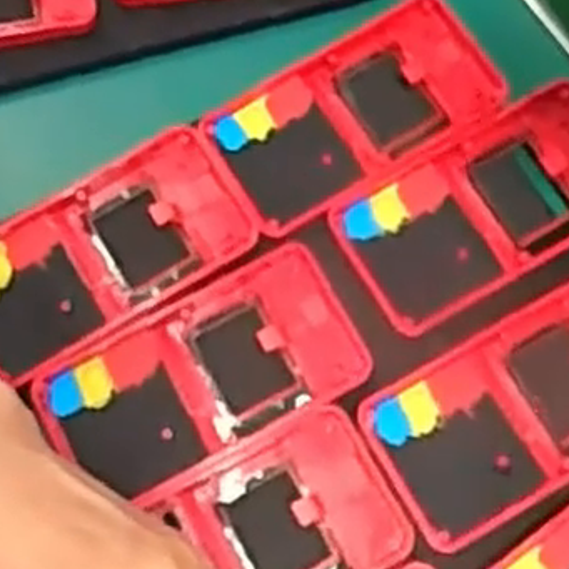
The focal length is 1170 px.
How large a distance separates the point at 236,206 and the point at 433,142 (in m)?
0.09

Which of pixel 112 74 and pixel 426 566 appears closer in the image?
pixel 426 566

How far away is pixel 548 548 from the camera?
17.61 inches

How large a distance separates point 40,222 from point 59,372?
2.55 inches

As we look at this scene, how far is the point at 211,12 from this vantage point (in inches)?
20.28

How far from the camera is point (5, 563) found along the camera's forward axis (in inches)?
13.18

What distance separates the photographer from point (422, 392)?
1.524 feet

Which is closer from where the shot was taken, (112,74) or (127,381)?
(127,381)

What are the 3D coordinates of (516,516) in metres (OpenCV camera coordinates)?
(0.085, 0.084, 0.455)

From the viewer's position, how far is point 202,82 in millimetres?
559

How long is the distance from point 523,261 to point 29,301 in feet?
0.65

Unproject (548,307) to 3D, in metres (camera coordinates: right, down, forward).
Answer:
(0.104, 0.008, 0.478)

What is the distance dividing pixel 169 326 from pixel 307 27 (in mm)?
167

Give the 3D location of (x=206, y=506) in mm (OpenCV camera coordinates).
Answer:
(-30, 83, 455)

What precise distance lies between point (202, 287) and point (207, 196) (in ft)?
0.16

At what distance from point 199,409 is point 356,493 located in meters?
0.07

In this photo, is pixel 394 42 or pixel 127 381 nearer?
pixel 127 381

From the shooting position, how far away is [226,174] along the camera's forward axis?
496mm

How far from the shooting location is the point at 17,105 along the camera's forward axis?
527 millimetres

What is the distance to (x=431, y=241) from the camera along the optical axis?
1.584 ft

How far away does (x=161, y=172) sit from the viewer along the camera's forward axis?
493mm
